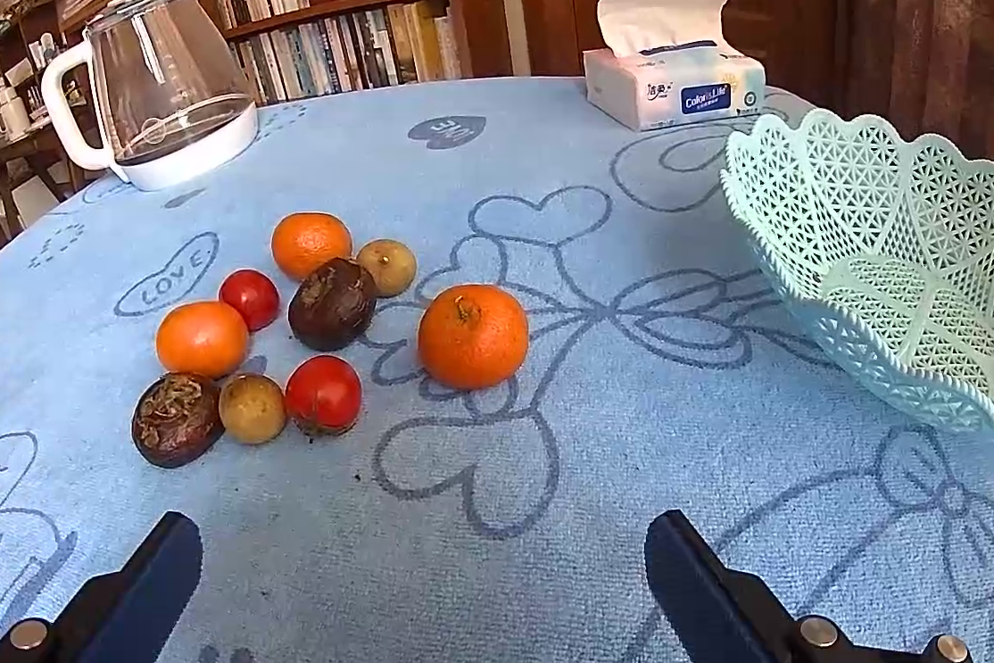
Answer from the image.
Question: To get the tangerine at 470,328 over to the red tomato at 247,292, would it have to go right or left in the image?
Answer: left

Question: the move from the red tomato at 247,292 to the dark brown round fruit at 332,308 in camera left/right, up/down, forward/back?
Answer: right 0.044 m, down 0.011 m, back 0.024 m

Question: Is the width of the dark brown round fruit at 332,308 larger than 0.02 m?
Answer: yes

Question: Please say whether the tangerine is too wide for gripper fingers that open to 0.06 m.
Answer: no

